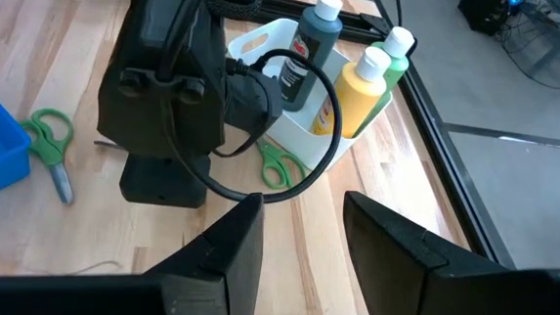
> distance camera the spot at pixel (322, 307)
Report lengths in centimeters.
Roughly 31.9 centimeters from the viewpoint.
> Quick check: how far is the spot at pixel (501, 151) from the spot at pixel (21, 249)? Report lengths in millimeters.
The distance is about 2504 millimeters.
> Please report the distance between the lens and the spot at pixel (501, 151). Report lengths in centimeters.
210.6 centimeters from the camera.
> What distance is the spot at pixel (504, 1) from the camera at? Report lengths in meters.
Roughly 2.886 meters.
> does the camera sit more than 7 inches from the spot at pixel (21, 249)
Yes.
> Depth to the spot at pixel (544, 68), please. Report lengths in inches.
About 117.9 inches from the camera.
